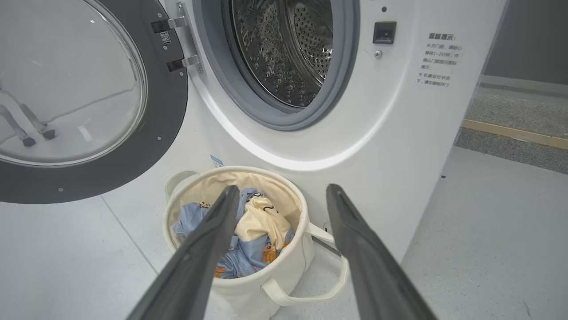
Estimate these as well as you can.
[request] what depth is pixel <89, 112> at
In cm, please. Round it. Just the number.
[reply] 41
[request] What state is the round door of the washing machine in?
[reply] Wide open
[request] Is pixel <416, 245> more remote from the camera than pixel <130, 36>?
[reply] yes
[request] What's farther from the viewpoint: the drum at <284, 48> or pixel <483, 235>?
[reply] drum at <284, 48>
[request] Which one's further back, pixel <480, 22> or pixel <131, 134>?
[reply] pixel <131, 134>
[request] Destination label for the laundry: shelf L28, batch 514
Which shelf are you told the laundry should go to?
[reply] L28
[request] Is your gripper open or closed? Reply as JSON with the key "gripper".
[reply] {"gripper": "open"}
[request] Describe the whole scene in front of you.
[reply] A white front-loading washing machine stands on a pale floor with its round door swung open to the left. Below the opening is a cream basket with handles, holding blue and cream fabric with some orange patches. The two dark fingers of your gripper reach in from the bottom of the view.
